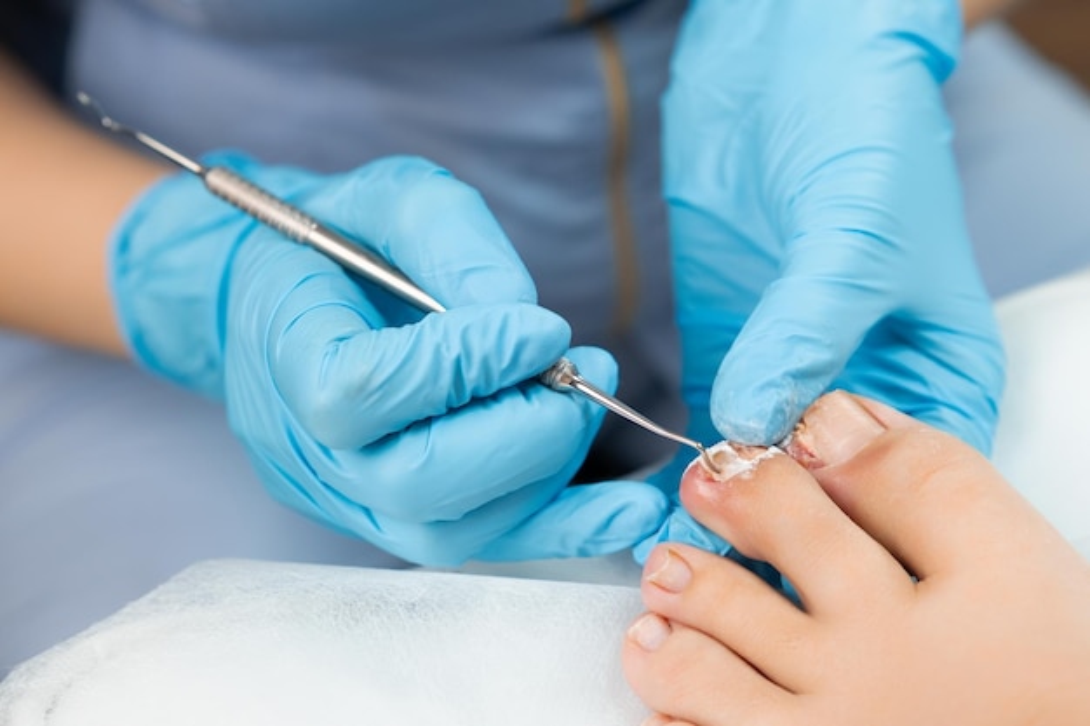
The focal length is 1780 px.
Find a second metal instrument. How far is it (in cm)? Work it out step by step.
Position in the image: (364, 265)
Opposite edges: (77, 98), (714, 463)
Size in pixels = √((714 − 77)² + (463 − 98)²) = 734 px
Actual size ≈ 15.0 cm
Distance = focal length × actual size ÷ size in pixels = 1780 × 15.0 ÷ 734 = 36.4 cm
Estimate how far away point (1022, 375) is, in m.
0.381
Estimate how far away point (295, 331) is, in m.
0.339
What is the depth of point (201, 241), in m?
0.398
